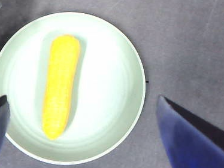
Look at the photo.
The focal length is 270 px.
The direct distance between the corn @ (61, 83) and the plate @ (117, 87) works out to 8cm.
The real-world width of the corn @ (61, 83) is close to 3cm.
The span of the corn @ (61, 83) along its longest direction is 14cm.
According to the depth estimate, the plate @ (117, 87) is 37cm from the camera.
